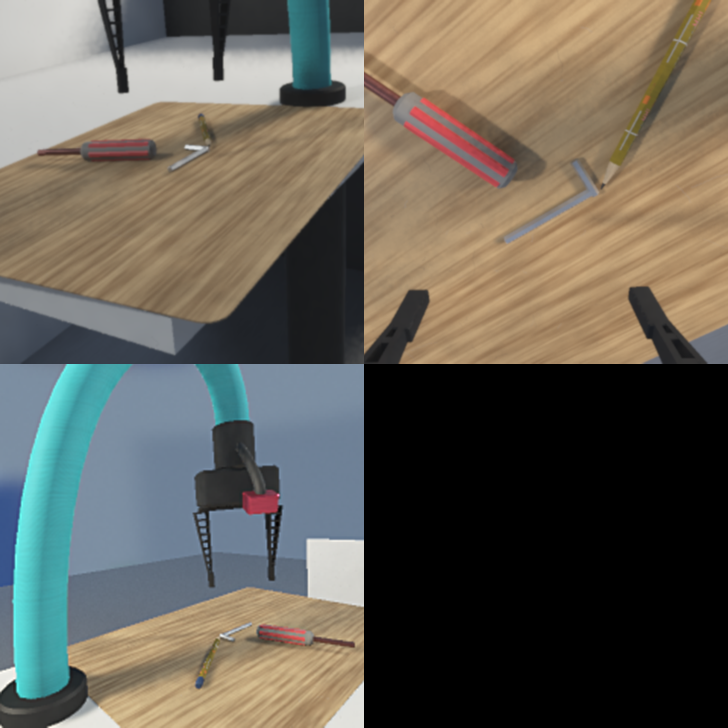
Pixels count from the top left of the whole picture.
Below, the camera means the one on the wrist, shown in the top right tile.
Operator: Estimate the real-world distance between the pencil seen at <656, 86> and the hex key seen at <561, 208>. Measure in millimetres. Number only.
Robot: 94
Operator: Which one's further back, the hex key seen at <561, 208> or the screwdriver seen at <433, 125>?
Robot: hex key
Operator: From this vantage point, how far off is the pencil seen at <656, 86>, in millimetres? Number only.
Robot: 179
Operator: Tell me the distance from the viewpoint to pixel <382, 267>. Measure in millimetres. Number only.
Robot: 227
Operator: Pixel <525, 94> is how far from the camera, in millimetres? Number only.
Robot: 186
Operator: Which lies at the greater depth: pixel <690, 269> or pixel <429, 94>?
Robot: pixel <690, 269>
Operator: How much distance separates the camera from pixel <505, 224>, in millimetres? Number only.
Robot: 216
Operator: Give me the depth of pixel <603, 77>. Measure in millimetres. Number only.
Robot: 184
